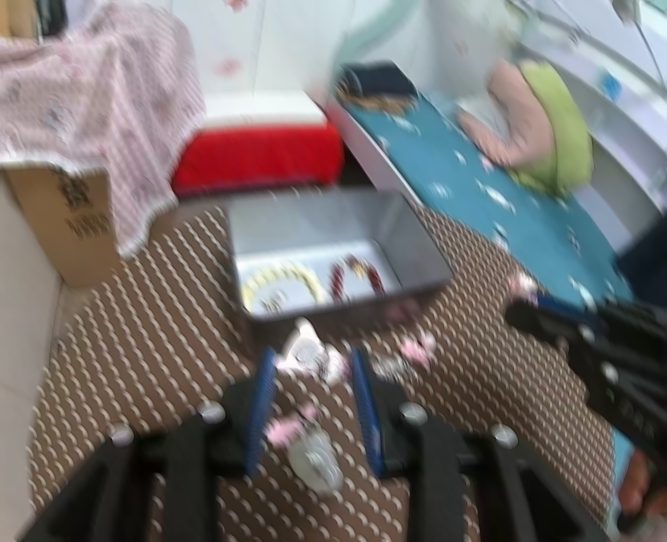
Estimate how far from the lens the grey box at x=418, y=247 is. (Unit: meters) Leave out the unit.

0.242

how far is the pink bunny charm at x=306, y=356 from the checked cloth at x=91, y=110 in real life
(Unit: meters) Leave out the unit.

0.722

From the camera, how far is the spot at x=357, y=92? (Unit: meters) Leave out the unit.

1.177

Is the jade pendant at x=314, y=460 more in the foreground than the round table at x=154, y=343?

yep

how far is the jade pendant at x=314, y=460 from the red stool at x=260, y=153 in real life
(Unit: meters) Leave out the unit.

1.224

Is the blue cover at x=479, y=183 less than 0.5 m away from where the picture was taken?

nope

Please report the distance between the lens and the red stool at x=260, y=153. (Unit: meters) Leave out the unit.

1.189

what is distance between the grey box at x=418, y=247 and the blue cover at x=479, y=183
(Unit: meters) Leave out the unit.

1.014

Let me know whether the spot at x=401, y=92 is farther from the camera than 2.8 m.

nope

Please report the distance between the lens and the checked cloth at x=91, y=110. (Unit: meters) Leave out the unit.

0.445

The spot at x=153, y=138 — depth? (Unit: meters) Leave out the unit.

0.673

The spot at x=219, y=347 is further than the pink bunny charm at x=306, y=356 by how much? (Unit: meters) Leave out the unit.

0.084

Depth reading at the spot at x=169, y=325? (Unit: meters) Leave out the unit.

0.209

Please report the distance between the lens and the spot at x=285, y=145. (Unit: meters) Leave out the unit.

1.202

